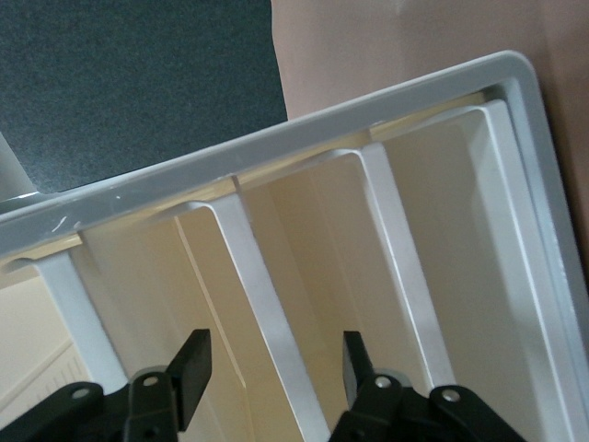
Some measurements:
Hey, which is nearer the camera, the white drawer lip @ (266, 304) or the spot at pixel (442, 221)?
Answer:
the white drawer lip @ (266, 304)
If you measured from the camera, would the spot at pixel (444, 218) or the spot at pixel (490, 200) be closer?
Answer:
the spot at pixel (490, 200)
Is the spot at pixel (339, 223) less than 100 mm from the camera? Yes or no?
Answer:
no
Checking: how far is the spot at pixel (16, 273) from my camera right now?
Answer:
153 mm
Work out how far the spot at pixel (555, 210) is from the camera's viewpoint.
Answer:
171 mm
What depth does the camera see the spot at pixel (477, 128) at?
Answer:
177 mm
